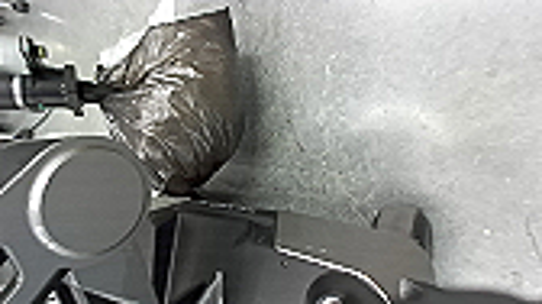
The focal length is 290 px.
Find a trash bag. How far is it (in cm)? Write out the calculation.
Position in the image: (172, 108)
Edge pixels: (158, 28), (193, 186)
Size in the image = √((193 − 158)² + (186 − 28)²) = 162 px
True size ≈ 29.2 cm
Depth = focal length × true size / size in the image = 290 × 29.2 / 162 = 52.3 cm
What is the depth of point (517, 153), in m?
0.439
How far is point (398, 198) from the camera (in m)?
0.540
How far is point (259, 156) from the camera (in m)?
0.713
